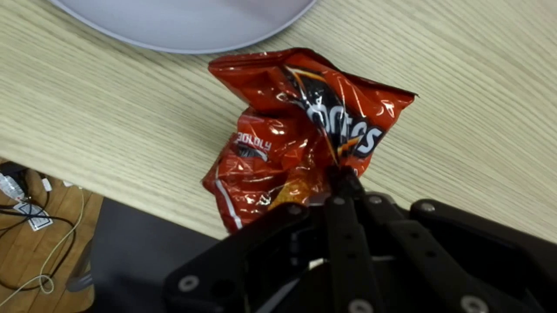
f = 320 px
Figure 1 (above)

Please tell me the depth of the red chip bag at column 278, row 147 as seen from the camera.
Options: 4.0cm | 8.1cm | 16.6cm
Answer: 16.6cm
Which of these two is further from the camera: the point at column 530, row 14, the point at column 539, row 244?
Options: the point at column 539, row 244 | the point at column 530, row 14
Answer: the point at column 530, row 14
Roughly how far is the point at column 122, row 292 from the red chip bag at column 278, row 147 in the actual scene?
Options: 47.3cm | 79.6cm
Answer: 47.3cm
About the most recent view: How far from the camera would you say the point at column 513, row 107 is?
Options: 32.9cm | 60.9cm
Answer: 32.9cm
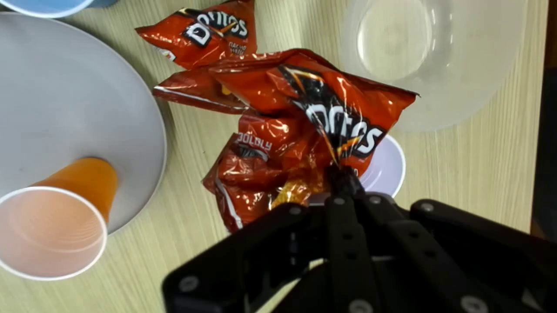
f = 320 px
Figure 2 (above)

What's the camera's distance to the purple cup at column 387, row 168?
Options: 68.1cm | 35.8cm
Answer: 35.8cm
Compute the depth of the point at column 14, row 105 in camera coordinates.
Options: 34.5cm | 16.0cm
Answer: 34.5cm
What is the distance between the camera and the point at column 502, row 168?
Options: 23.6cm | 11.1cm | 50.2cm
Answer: 50.2cm
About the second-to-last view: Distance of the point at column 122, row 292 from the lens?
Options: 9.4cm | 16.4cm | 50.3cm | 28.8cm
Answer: 50.3cm
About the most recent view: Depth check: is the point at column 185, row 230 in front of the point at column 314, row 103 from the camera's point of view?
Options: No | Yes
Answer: No
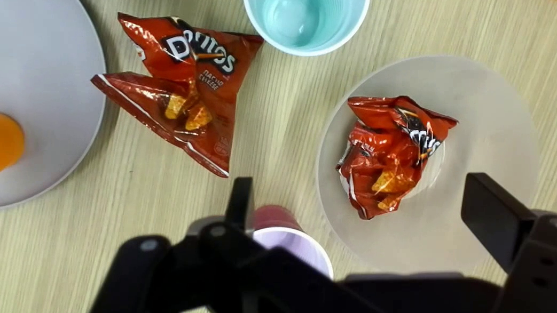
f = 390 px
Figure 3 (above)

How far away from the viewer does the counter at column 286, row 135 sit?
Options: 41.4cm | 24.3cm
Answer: 41.4cm
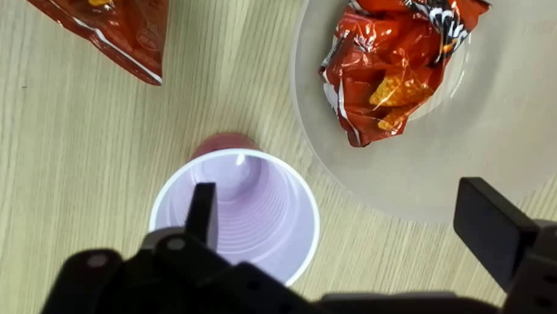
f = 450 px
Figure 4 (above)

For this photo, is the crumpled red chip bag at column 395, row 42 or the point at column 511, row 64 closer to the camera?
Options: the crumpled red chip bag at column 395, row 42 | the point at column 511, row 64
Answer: the crumpled red chip bag at column 395, row 42
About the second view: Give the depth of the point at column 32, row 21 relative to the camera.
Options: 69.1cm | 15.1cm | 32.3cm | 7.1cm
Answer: 32.3cm
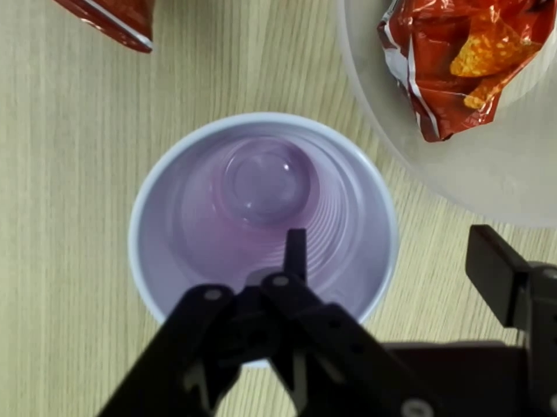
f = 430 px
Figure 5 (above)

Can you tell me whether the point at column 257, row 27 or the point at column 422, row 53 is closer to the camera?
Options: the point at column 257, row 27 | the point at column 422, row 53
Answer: the point at column 422, row 53
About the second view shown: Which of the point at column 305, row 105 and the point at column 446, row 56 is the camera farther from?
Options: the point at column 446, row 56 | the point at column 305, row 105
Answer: the point at column 446, row 56
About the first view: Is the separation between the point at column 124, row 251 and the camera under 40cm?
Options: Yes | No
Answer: No
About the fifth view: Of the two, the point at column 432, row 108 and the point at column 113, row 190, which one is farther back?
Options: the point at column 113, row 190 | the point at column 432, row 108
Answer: the point at column 113, row 190
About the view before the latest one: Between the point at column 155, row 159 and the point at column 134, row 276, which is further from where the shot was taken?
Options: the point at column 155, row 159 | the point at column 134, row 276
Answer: the point at column 155, row 159
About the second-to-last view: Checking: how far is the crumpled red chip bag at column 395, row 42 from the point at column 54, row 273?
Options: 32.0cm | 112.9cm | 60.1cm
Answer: 32.0cm
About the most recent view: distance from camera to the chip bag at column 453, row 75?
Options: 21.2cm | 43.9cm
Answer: 21.2cm
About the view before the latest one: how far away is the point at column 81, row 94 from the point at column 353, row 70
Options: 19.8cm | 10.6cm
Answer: 19.8cm
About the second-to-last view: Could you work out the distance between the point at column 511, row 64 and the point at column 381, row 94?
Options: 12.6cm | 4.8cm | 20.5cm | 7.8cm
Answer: 12.6cm
